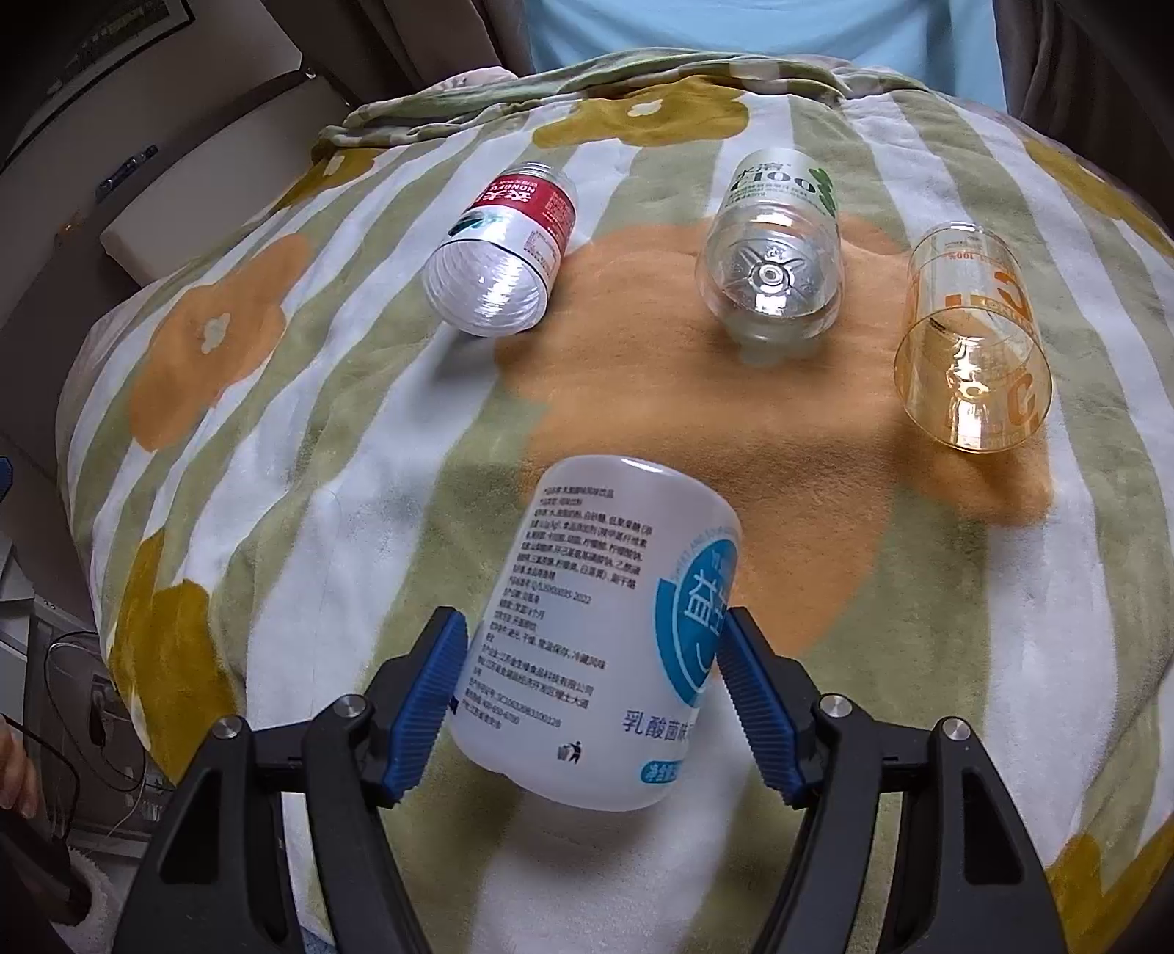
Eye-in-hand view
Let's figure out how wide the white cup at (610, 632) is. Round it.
5 centimeters
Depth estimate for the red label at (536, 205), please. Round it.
20 centimeters
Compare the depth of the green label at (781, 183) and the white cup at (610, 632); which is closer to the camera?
the white cup
